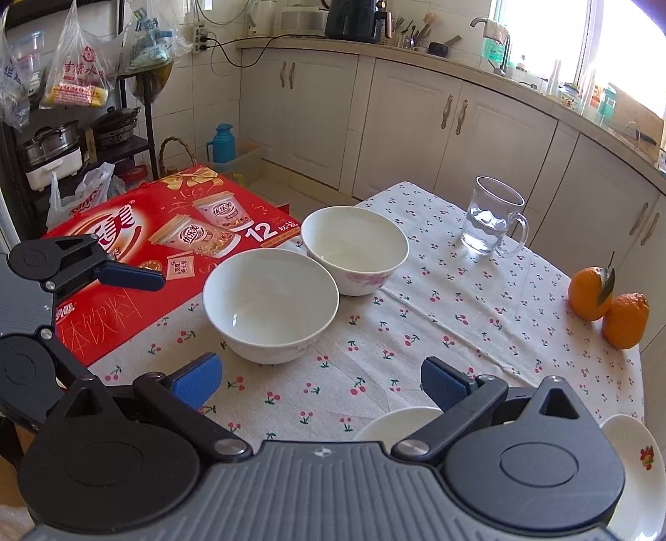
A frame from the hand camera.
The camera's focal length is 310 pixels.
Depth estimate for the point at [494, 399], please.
2.8 in
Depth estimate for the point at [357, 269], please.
14.0 in
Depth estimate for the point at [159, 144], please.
52.0 in
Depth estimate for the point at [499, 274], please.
15.4 in
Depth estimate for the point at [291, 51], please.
46.5 in
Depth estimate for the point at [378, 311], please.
12.3 in
